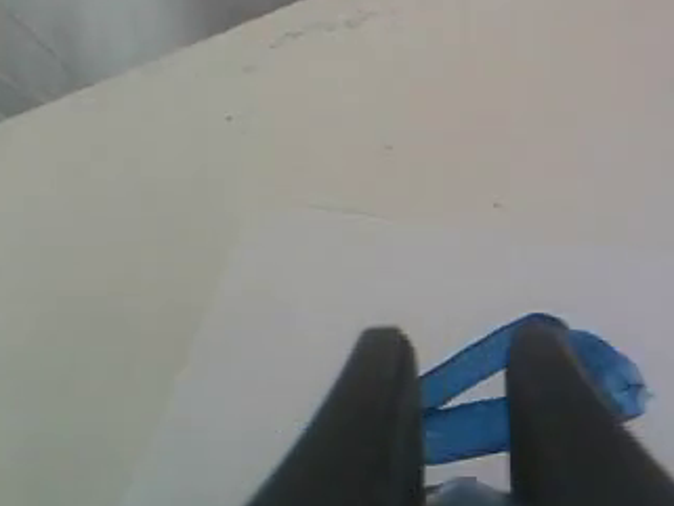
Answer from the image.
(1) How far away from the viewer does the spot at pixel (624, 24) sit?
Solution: ~0.511 m
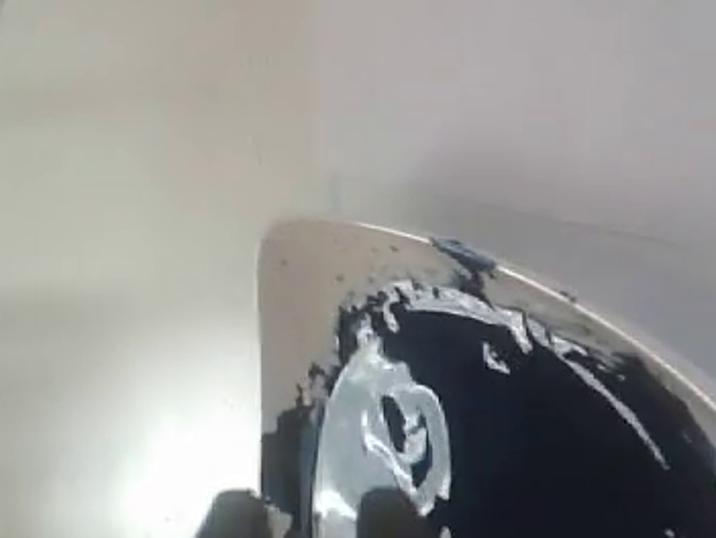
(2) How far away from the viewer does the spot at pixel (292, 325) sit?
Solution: ~0.365 m
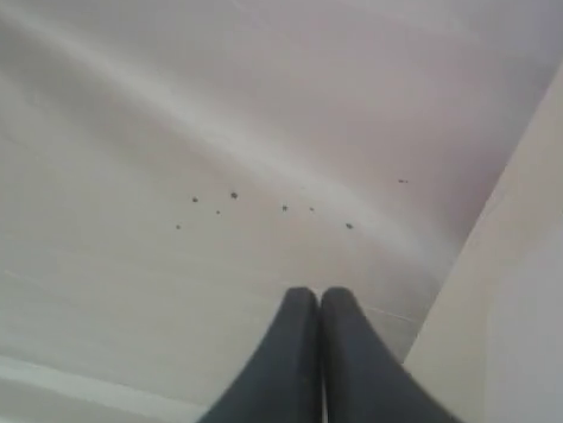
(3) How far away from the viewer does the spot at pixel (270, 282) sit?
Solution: ~1.000 m
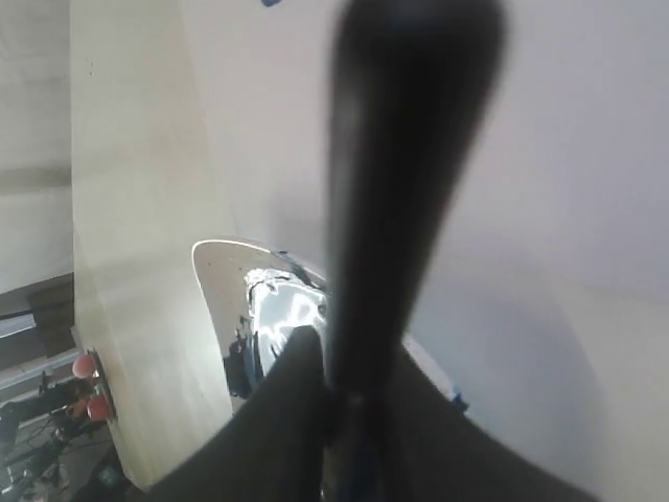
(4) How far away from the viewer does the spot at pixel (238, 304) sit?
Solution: ~0.321 m
